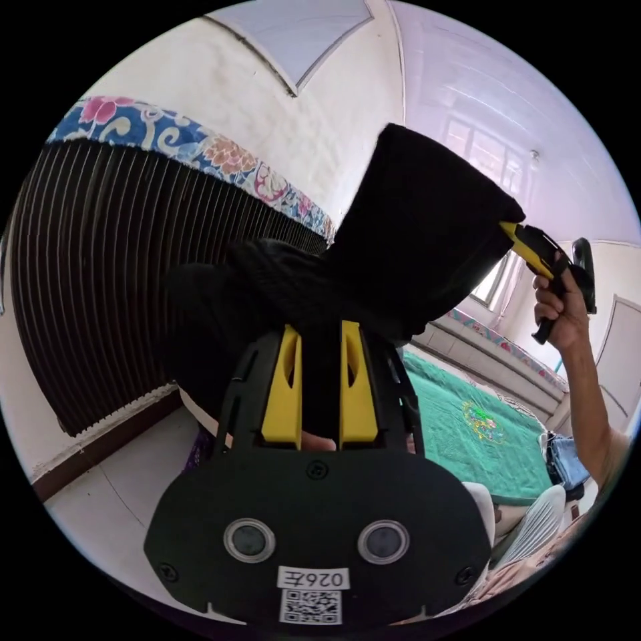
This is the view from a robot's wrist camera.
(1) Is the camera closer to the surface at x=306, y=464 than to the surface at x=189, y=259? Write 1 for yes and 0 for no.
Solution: 1
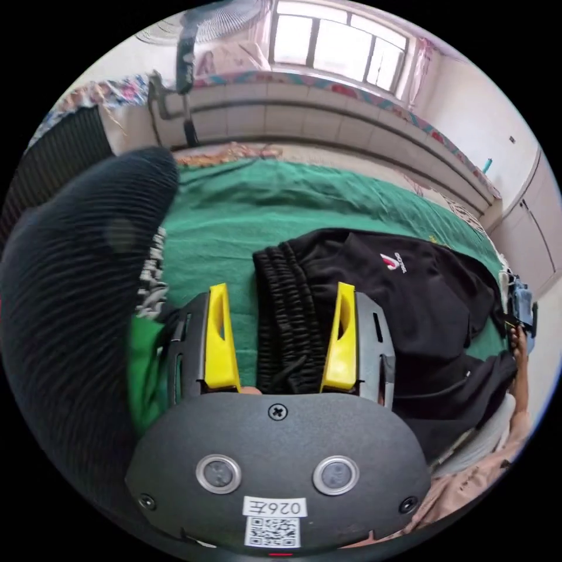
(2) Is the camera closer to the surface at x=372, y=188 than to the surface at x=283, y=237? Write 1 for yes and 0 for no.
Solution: 0
